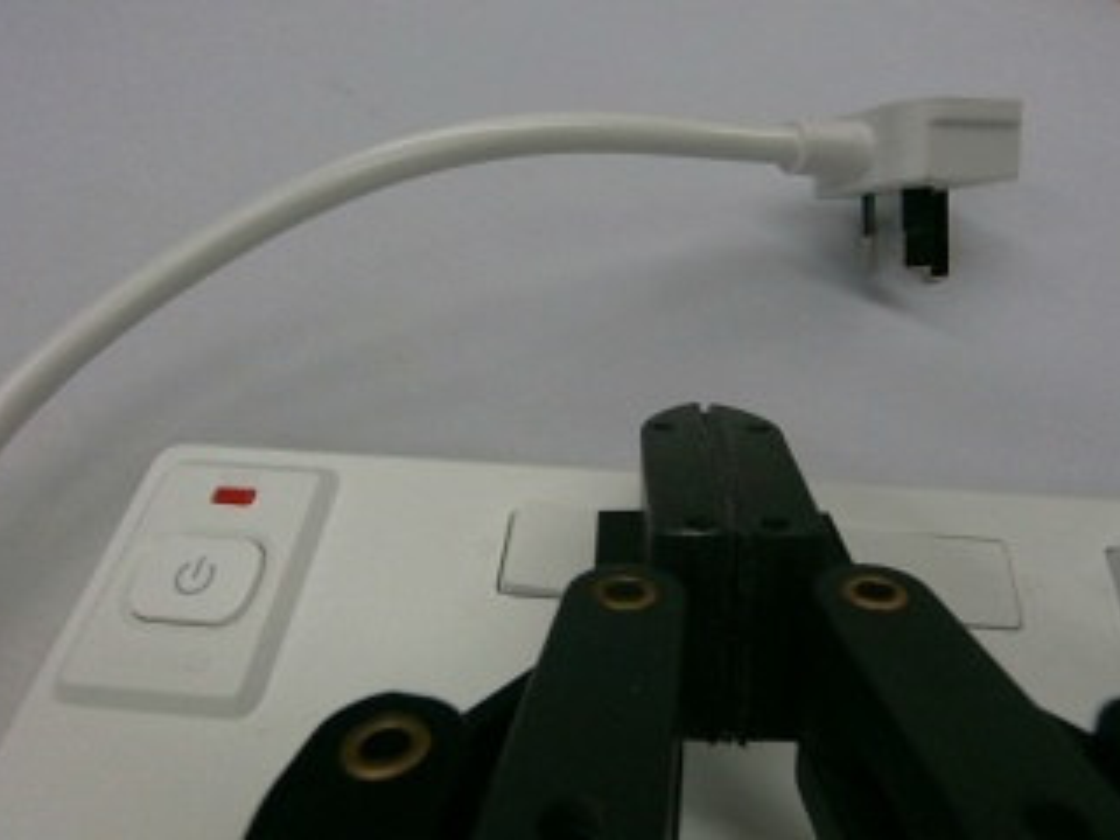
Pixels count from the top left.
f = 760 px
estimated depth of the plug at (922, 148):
15 centimeters
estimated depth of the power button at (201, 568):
11 centimeters
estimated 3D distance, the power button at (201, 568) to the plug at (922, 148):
15 centimeters
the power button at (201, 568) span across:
2 centimeters
